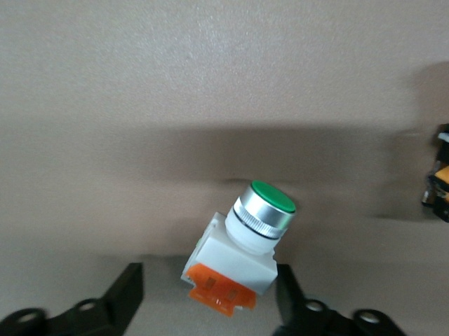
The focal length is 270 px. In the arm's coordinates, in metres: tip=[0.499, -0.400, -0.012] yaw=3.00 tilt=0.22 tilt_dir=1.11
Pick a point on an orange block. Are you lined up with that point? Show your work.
Orange block: at (215, 290)
Where the gripper would land: (209, 273)
Gap right in the image ≈ 0.007 m
Gap up in the image ≈ 0.015 m (measured parallel to the ground, though from here the point appears below the landing spot)
Image right, in the arm's axes = (cos(yaw), sin(yaw)) = (cos(3.00), sin(3.00)) = (-0.990, 0.141)
Image up, in the arm's axes = (-sin(yaw), cos(yaw)) = (-0.141, -0.990)
Move = gap right × image right + gap up × image up = 0.007 × (-0.990, 0.141) + 0.015 × (-0.141, -0.990) = (-0.009, -0.014) m
Goal = tip + move = (0.499, -0.400) + (-0.009, -0.014) = (0.490, -0.414) m
Distance to move = √((-0.009)² + (-0.014)²) = 0.017 m
Lined up (within 0.02 m)? 0.017 < 0.02, so yes
